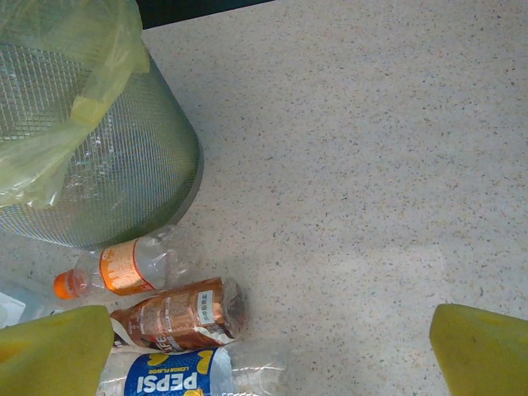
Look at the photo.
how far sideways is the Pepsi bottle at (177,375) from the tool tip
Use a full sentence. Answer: The arm's lateral step to align the jaws with the Pepsi bottle at (177,375) is 7.4 centimetres left.
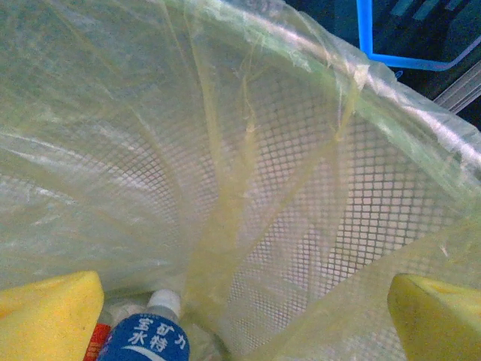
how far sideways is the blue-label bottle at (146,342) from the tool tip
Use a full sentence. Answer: The arm's lateral step to align the jaws with the blue-label bottle at (146,342) is 6.8 centimetres left.
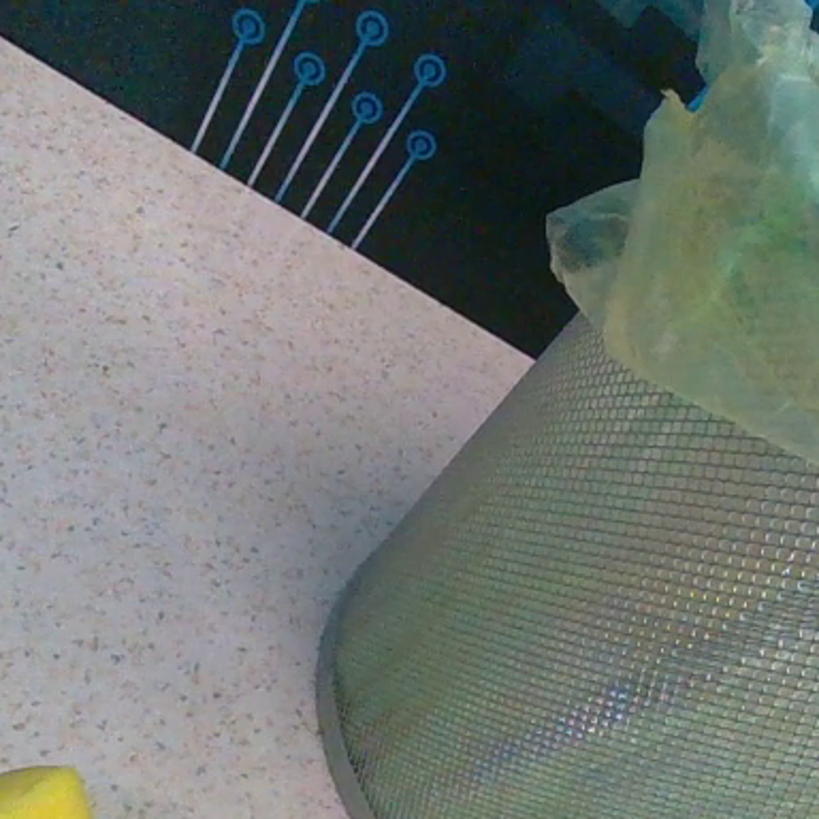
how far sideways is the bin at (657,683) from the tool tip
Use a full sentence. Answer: The arm's lateral step to align the jaws with the bin at (657,683) is 4.1 centimetres right.
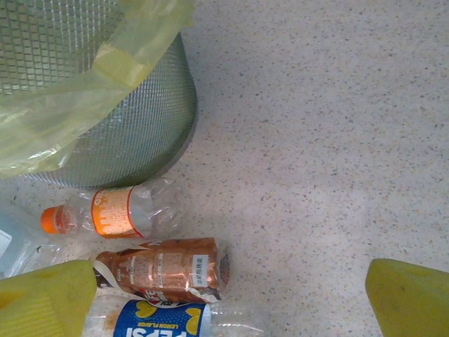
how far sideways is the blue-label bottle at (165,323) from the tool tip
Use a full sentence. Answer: The arm's lateral step to align the jaws with the blue-label bottle at (165,323) is 5.4 centimetres left.
